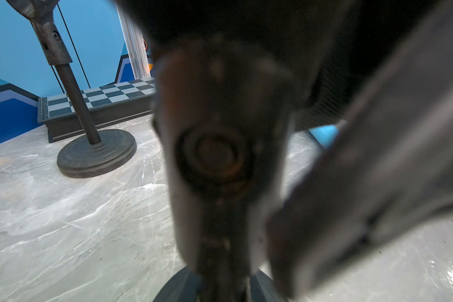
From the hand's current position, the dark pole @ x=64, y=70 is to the left.
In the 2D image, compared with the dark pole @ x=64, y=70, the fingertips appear lower.
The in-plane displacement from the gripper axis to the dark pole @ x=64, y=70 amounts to 8 in to the left and 3 in up.
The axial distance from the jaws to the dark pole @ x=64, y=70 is 8 in.
